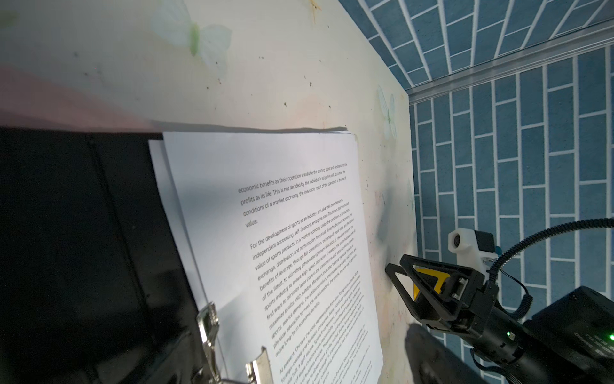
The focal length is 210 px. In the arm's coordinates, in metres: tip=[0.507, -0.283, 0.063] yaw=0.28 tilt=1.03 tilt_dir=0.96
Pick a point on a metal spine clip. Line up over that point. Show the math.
Metal spine clip: at (209, 319)
Spot straight below the gripper: (234, 311)
Gap right in the image ~ -0.015 m
Gap up in the image ~ 0.000 m
Image right, in the arm's axes = (cos(yaw), sin(yaw)) = (cos(0.28), sin(0.28)) = (0.961, 0.276)
Image up, in the arm's axes = (-sin(yaw), cos(yaw)) = (-0.276, 0.961)
Move = gap right * image right + gap up * image up = -0.015 * (0.961, 0.276) + 0.000 * (-0.276, 0.961) = (-0.014, -0.004) m
Goal = tip + move = (0.507, -0.283) + (-0.014, -0.004) = (0.493, -0.287) m
Length of the move = sqrt((-0.014)**2 + (-0.004)**2) = 0.015 m
Lined up already (within 0.02 m)? 0.015 < 0.02, so yes
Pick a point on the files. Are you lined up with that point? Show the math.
Files: at (282, 199)
Spot straight below the gripper: (234, 311)
Gap right in the image ~ 0.039 m
Gap up in the image ~ 0.063 m
Image right, in the arm's axes = (cos(yaw), sin(yaw)) = (cos(0.28), sin(0.28)) = (0.961, 0.276)
Image up, in the arm's axes = (-sin(yaw), cos(yaw)) = (-0.276, 0.961)
Move = gap right * image right + gap up * image up = 0.039 * (0.961, 0.276) + 0.063 * (-0.276, 0.961) = (0.020, 0.071) m
Goal = tip + move = (0.507, -0.283) + (0.020, 0.071) = (0.527, -0.212) m
Length of the move = sqrt(0.020**2 + 0.071**2) = 0.074 m
Lined up (within 0.02 m)? 0.074 >= 0.02, so no
